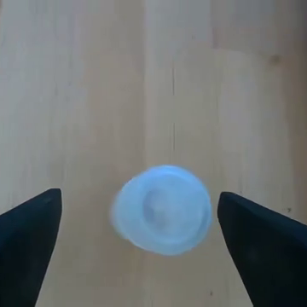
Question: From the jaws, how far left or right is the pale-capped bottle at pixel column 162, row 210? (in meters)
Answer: 0.006 m right

